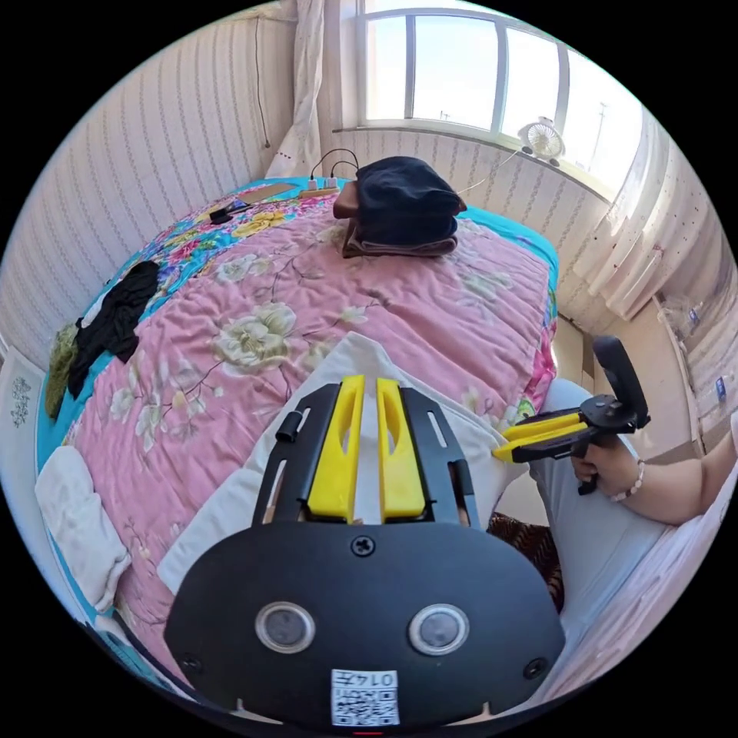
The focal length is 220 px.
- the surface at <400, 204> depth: 15.4 inches
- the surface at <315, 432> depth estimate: 3.3 inches
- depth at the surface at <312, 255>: 19.2 inches
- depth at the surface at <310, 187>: 31.2 inches
